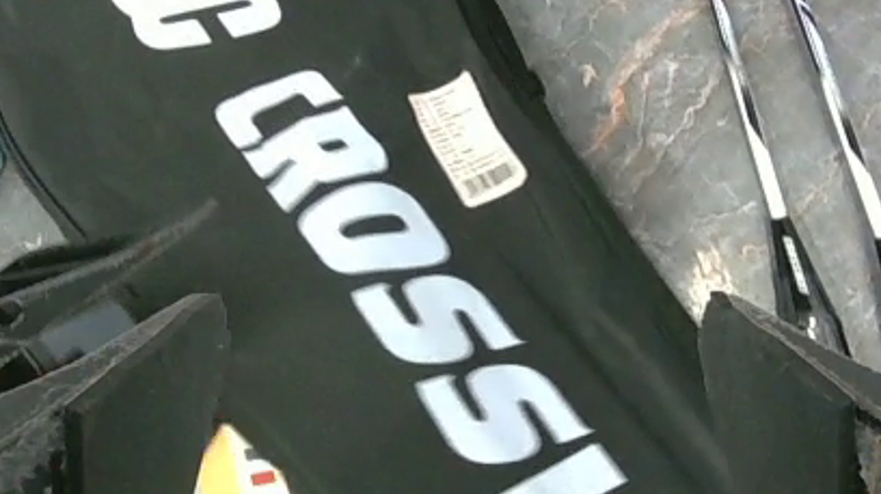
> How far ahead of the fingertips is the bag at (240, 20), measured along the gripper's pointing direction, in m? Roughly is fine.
approximately 0.28 m
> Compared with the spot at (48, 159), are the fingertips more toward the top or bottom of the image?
bottom
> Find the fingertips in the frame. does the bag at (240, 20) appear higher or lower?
higher
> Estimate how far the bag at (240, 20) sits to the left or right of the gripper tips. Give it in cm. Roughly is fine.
12 cm left
